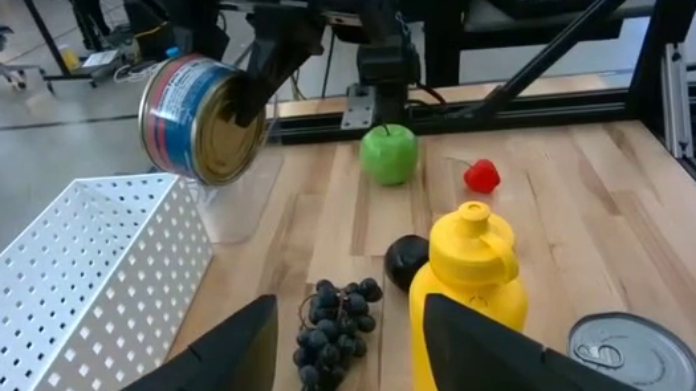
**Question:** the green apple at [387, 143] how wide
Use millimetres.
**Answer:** 76 millimetres

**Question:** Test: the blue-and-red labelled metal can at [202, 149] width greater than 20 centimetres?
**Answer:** no

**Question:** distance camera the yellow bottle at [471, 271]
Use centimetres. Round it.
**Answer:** 23 centimetres

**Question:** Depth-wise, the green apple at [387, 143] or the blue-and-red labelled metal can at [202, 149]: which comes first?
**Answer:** the blue-and-red labelled metal can

